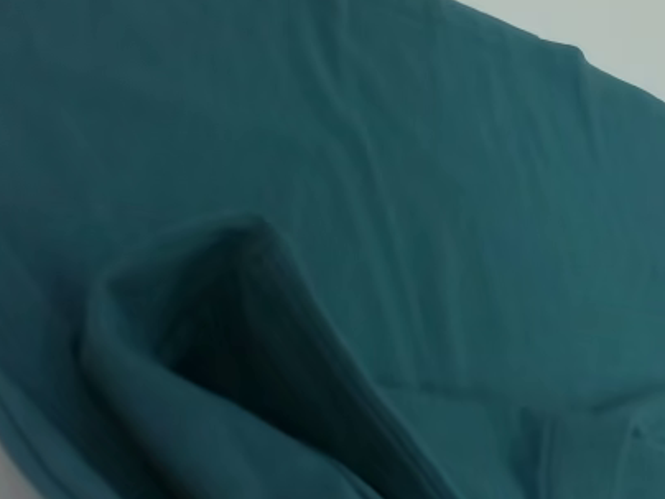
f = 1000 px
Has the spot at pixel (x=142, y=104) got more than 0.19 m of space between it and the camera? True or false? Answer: true
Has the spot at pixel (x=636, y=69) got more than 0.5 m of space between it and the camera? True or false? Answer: true
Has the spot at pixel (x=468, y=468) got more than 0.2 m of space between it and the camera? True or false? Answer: true
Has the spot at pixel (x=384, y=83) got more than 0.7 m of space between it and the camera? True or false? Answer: false
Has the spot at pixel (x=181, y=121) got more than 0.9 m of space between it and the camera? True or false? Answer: false
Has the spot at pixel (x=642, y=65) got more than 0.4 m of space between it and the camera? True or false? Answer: true
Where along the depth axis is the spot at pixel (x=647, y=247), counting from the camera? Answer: roughly 0.512 m
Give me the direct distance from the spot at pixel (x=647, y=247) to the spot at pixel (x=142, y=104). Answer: roughly 0.286 m
